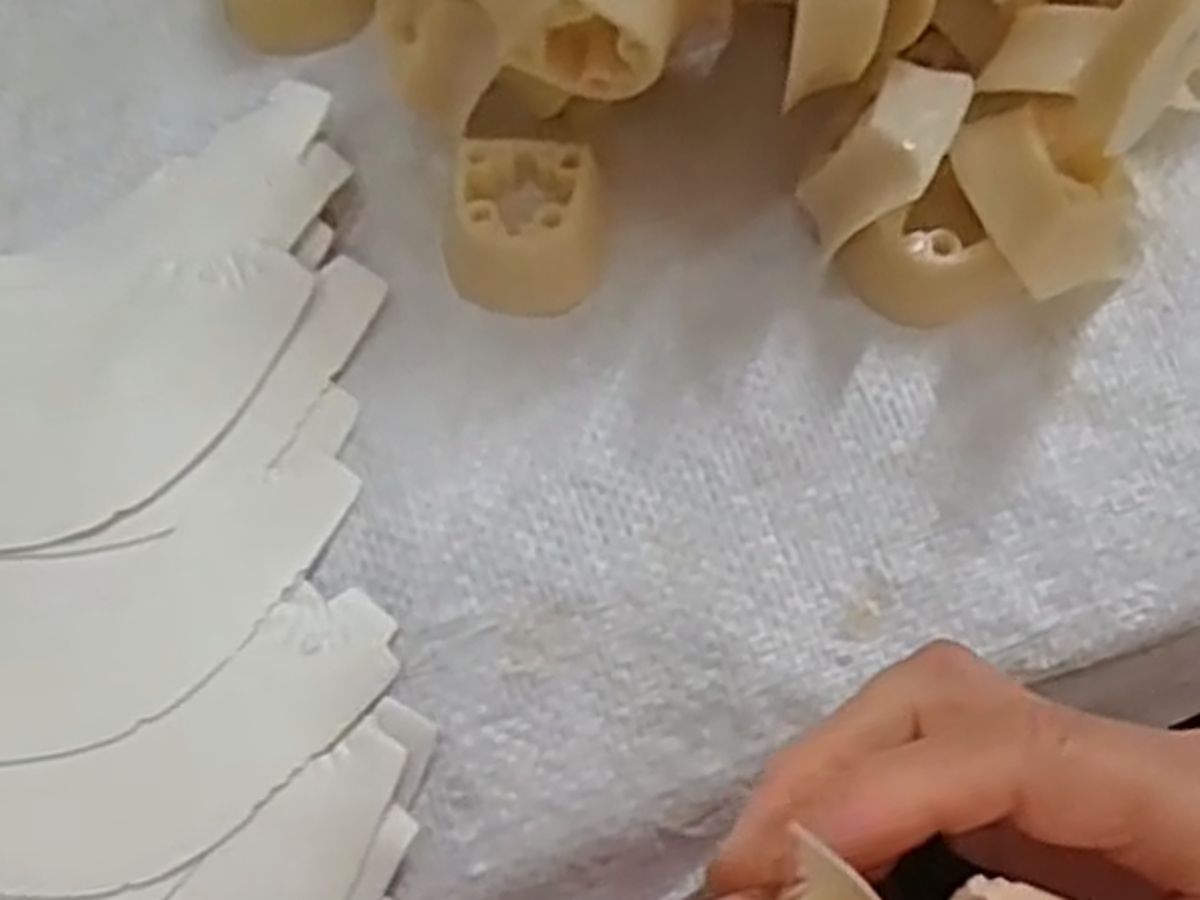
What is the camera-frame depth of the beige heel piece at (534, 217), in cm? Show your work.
Edges: (524, 138), (524, 317)
Real span parallel to the image plane ≈ 4.1 cm
Apparent span = 317 - 138 = 179 px
Focal length ≈ 1250 px
Distance from the camera = focal length · real span / apparent span = 1250 · 4.1 / 179 = 28.6 cm
